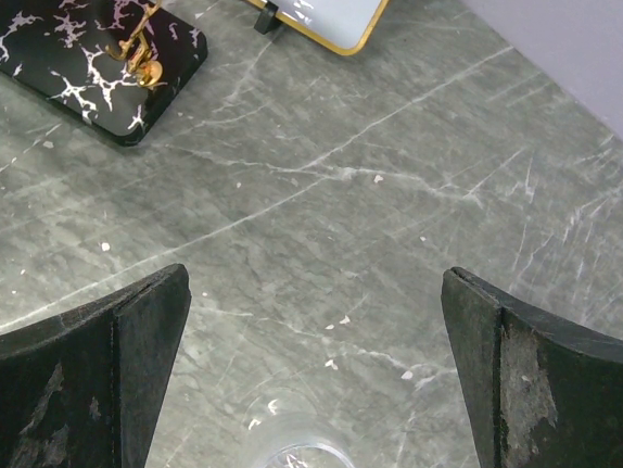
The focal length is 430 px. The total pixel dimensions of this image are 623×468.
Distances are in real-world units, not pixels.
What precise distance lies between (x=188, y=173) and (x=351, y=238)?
0.554ft

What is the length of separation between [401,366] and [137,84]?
36.3cm

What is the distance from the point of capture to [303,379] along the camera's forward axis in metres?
0.385

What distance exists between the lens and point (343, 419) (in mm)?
382

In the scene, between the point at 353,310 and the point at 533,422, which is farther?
the point at 353,310

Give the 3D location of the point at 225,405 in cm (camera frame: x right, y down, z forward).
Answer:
(-7.4, 14.7, 37.2)

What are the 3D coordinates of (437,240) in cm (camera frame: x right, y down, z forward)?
(12.9, 0.7, 43.1)

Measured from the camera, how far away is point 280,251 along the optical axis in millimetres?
407

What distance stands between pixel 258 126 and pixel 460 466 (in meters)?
0.376

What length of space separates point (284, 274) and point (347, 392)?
0.121 metres

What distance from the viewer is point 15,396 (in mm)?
67

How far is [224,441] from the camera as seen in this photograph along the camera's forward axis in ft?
1.201

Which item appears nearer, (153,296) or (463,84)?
(153,296)

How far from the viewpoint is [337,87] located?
45.4cm

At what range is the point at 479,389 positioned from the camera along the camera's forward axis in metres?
0.115

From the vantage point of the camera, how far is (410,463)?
0.381 m

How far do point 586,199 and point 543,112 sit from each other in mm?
112

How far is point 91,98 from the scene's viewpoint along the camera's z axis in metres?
0.396

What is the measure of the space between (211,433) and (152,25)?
38.5 centimetres

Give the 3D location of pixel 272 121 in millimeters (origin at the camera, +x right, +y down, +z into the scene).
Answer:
(-39, -115, 436)

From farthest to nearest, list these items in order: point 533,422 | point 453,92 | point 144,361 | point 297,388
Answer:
point 453,92 → point 297,388 → point 144,361 → point 533,422

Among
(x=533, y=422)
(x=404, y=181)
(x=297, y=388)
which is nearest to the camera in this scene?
(x=533, y=422)

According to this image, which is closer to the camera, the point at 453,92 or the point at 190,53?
the point at 190,53
